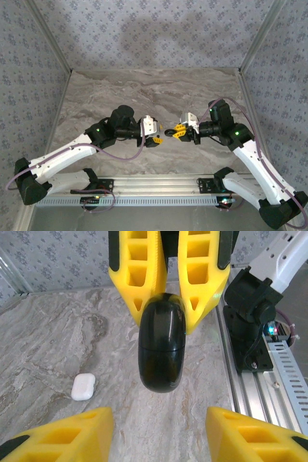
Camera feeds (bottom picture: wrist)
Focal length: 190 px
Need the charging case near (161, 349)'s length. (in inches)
About 1.9 inches
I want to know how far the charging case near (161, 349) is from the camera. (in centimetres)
About 8.3 centimetres
